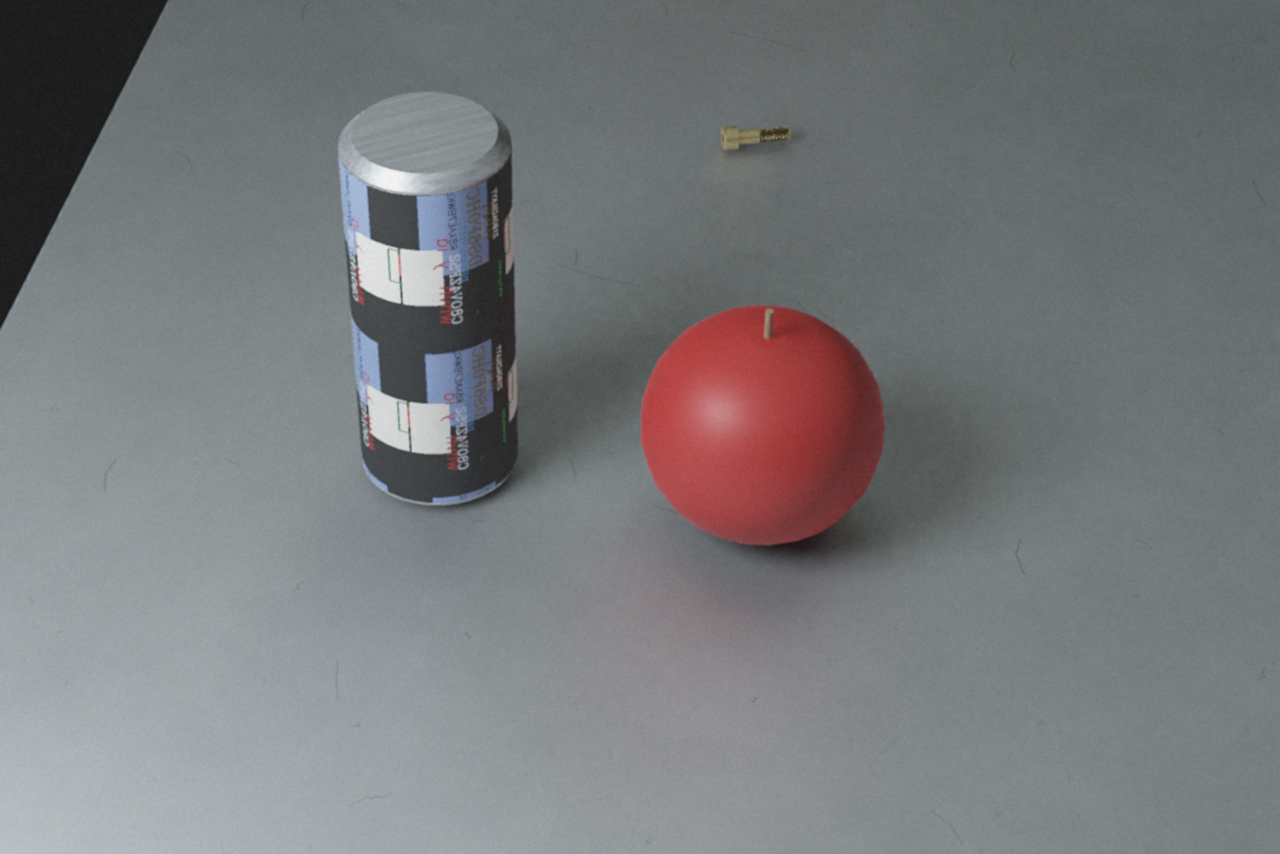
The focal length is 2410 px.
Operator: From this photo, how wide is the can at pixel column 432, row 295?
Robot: About 5.2 cm
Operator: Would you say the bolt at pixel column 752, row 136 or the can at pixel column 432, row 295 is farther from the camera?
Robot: The bolt
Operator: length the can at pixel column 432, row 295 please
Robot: About 13.9 cm
